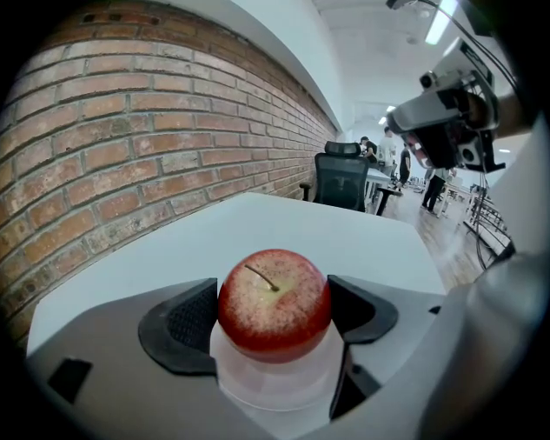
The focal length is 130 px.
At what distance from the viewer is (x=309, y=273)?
0.085m

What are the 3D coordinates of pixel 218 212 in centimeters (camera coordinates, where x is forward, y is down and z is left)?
(35.5, -2.1, 16.0)

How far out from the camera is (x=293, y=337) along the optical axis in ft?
0.205

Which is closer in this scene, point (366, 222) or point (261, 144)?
point (366, 222)

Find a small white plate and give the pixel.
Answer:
[276, 388]

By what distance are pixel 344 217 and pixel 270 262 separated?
0.272 m

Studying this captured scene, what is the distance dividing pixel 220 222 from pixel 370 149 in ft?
11.236

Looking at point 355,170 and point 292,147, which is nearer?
point 292,147

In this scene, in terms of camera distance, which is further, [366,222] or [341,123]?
[341,123]

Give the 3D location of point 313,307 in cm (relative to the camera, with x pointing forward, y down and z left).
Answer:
(7.2, 5.6, -2.4)

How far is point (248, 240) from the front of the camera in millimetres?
241

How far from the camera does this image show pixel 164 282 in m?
0.148

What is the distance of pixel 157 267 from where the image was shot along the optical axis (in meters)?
0.169

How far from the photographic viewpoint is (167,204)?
28.6 cm

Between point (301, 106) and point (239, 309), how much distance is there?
116.5 centimetres

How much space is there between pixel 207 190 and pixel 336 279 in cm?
41.6

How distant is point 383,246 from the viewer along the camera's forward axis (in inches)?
7.72

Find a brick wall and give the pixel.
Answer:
(128, 146)

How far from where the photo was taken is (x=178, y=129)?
254 millimetres

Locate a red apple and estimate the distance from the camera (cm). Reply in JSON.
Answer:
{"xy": [274, 303], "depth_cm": 7.1}
